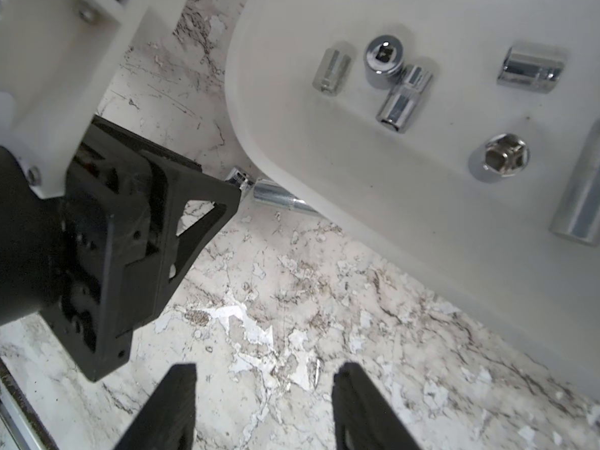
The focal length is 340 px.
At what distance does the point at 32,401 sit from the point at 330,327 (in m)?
0.250

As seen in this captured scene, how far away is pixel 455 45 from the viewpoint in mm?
178

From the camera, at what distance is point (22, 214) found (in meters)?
0.091

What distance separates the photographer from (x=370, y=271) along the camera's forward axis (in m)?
0.194

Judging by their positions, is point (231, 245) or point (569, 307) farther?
point (231, 245)

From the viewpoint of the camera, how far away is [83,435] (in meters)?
0.244

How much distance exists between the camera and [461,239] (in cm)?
18.0

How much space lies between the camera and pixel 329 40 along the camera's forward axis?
0.195 metres

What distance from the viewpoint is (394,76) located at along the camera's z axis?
0.184 m

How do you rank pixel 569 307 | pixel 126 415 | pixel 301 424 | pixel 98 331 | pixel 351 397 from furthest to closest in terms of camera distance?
pixel 126 415
pixel 301 424
pixel 569 307
pixel 98 331
pixel 351 397

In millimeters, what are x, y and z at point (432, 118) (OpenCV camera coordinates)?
(67, -52, 182)

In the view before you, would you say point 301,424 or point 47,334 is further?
point 47,334

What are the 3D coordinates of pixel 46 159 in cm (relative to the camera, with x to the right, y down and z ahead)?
(-7.4, -1.8, 8.9)

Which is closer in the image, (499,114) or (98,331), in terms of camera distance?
(98,331)

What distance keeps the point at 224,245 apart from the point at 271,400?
0.290ft

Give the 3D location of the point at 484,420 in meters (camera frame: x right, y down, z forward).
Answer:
(0.085, 0.085, 0.183)

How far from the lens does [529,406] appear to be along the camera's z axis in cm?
17.9

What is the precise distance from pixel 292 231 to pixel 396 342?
0.076 m

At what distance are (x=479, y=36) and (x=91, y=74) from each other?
0.585ft

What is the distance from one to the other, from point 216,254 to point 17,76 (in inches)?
5.69

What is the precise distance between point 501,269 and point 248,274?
0.129 metres

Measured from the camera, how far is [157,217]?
0.374 ft

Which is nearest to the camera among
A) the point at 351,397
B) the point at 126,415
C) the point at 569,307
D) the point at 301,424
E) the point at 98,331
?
the point at 351,397
